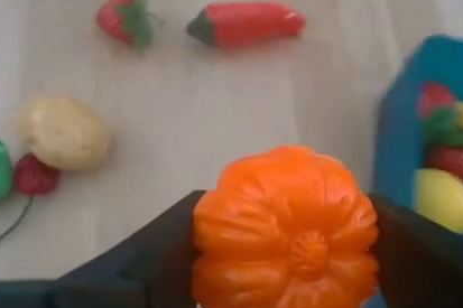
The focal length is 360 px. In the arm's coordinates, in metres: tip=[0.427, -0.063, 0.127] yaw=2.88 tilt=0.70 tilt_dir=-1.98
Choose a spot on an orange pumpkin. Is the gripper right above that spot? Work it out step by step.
Orange pumpkin: pixel (286, 268)
Where the gripper would land: (285, 215)
Offset right in the image ≈ -0.005 m
Offset up in the image ≈ -0.016 m
Image right, in the arm's axes = (cos(yaw), sin(yaw)) = (cos(2.88), sin(2.88)) = (-0.966, 0.259)
Image up, in the arm's axes = (-sin(yaw), cos(yaw)) = (-0.259, -0.966)
Move = offset right × image right + offset up × image up = -0.005 × (-0.966, 0.259) + (-0.016) × (-0.259, -0.966) = (0.009, 0.014) m
Goal = tip + move = (0.427, -0.063) + (0.009, 0.014) = (0.436, -0.049) m
Distance to move = √(0.009² + 0.014²) = 0.017 m
Lined up (within 0.02 m)? 0.017 < 0.02, so yes
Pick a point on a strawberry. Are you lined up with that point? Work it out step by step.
Strawberry: pixel (123, 16)
Where the gripper would land: (285, 215)
Offset right in the image ≈ -0.083 m
Offset up in the image ≈ 0.149 m
Image right, in the arm's axes = (cos(yaw), sin(yaw)) = (cos(2.88), sin(2.88)) = (-0.966, 0.259)
Image up, in the arm's axes = (-sin(yaw), cos(yaw)) = (-0.259, -0.966)
Move = offset right × image right + offset up × image up = -0.083 × (-0.966, 0.259) + 0.149 × (-0.259, -0.966) = (0.042, -0.165) m
Goal = tip + move = (0.427, -0.063) + (0.042, -0.165) = (0.469, -0.228) m
Distance to move = √(0.042² + (-0.165)²) = 0.170 m
Lined up (within 0.02 m)? 0.170 ≥ 0.02, so no
